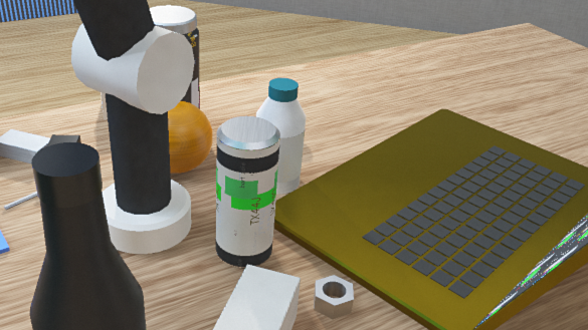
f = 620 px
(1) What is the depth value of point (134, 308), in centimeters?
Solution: 32.6
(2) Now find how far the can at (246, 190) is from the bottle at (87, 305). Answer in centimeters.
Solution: 22.7
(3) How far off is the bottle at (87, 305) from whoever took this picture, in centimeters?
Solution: 30.5
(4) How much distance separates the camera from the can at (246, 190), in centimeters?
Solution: 51.7
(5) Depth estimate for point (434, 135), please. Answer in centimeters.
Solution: 78.4
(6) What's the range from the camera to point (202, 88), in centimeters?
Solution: 87.5
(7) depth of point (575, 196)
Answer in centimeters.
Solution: 69.2
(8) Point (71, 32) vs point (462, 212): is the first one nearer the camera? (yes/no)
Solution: No.
